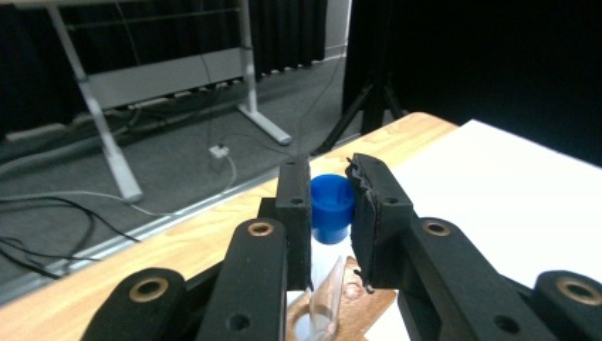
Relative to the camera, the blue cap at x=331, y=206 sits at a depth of 3.6 in.
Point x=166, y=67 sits 55.7 in from the camera.
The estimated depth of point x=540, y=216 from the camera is 13.1 in.
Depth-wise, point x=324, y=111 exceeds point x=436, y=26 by 29.7 in.
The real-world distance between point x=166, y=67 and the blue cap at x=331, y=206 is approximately 60.8 in.
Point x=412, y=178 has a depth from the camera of 15.1 in.
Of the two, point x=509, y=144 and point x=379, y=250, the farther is point x=509, y=144.
